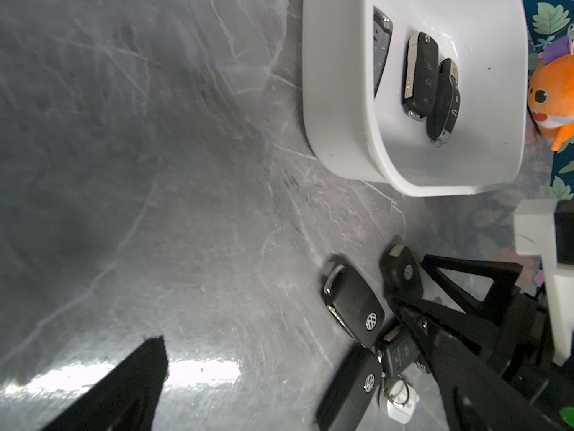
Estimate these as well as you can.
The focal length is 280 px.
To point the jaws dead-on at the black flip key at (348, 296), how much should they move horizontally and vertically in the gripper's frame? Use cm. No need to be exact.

Right by 3 cm, down by 6 cm.

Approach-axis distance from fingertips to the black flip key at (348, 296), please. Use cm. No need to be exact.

8 cm.

